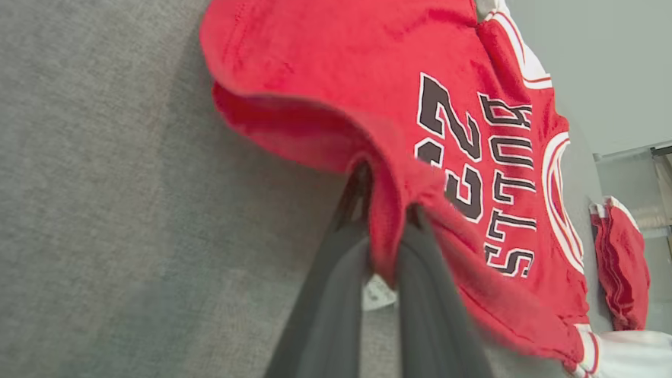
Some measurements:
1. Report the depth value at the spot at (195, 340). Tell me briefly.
It's roughly 153 mm from the lens.
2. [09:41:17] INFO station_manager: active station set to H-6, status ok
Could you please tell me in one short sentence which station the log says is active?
The active station is H-6.
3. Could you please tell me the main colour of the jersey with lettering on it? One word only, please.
Red
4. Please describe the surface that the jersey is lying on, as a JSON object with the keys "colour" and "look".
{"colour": "grey", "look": "fabric-like"}
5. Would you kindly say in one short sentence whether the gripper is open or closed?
The gripper is closed, pinching a fold of fabric.
